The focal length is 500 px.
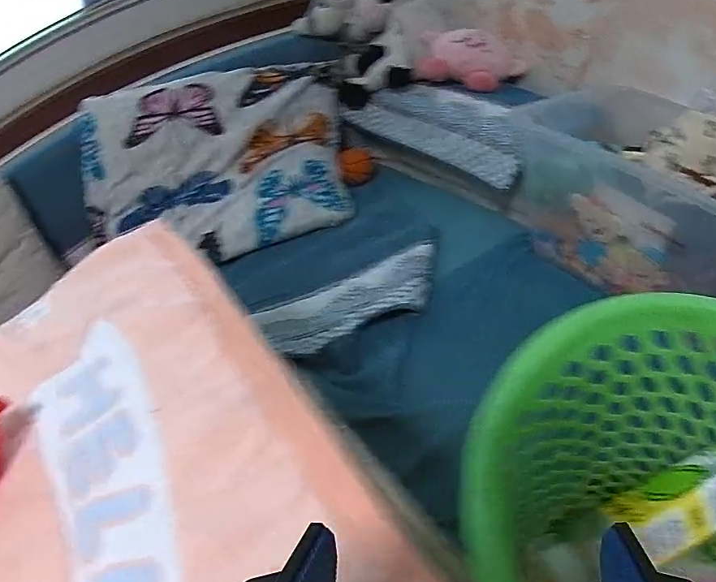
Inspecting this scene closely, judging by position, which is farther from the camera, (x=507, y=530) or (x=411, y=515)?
(x=411, y=515)

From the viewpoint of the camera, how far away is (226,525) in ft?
0.69

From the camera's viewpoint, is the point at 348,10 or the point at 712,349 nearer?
the point at 712,349

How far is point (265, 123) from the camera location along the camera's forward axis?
1.06 m

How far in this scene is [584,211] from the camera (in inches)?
26.35

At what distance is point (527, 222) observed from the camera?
0.89m

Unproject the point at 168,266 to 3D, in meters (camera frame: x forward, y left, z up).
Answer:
(0.403, 0.160, 0.027)

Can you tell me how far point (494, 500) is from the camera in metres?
0.19

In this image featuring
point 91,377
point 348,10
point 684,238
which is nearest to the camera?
point 91,377

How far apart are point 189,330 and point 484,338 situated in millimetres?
458

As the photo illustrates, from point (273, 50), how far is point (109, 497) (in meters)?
1.16

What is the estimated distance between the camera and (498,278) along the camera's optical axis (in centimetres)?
78.1

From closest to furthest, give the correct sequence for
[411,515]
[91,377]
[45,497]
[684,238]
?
[411,515]
[45,497]
[91,377]
[684,238]

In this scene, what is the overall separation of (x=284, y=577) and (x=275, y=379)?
19.8cm

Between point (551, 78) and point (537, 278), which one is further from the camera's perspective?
point (551, 78)

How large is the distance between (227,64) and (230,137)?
23.9 cm

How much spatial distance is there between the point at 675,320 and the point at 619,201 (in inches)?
15.49

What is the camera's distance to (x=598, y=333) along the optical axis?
26.4 centimetres

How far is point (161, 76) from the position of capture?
45.68 inches

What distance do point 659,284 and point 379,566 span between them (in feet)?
1.94

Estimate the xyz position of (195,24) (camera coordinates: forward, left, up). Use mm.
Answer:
(1408, 561, 882)

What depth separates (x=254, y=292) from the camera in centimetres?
88.4

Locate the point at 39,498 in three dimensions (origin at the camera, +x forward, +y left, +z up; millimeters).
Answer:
(248, 208, -110)
